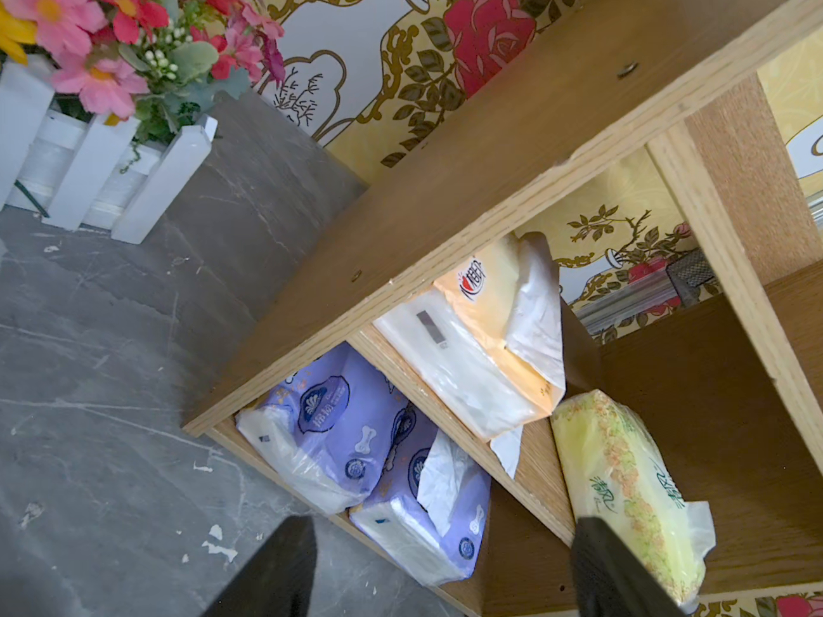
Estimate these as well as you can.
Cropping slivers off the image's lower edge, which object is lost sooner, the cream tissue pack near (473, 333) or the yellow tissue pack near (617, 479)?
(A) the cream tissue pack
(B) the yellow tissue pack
B
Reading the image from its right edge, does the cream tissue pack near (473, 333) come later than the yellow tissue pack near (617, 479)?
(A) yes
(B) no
A
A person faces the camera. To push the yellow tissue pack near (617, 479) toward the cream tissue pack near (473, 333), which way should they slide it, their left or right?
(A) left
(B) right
B
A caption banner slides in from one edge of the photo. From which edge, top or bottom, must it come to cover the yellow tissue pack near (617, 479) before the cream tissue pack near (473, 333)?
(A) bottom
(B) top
A
